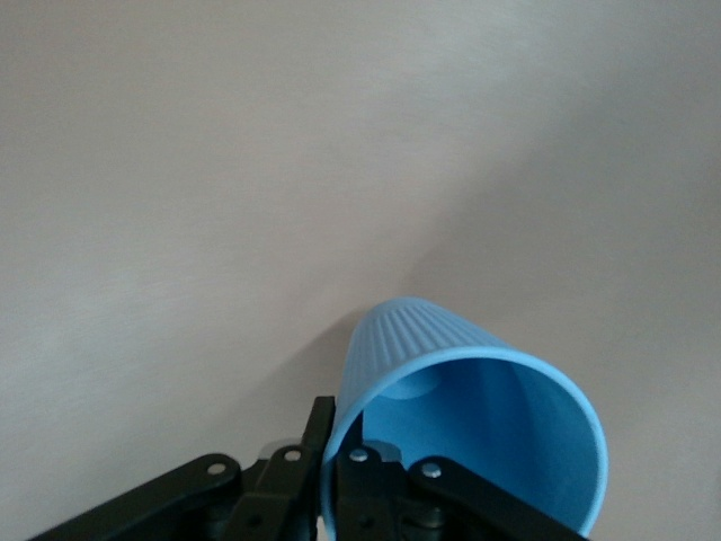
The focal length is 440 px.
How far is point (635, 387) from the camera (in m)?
0.299
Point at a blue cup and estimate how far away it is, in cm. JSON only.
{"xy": [436, 386], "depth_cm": 24.3}
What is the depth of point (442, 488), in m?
0.105
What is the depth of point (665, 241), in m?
0.287
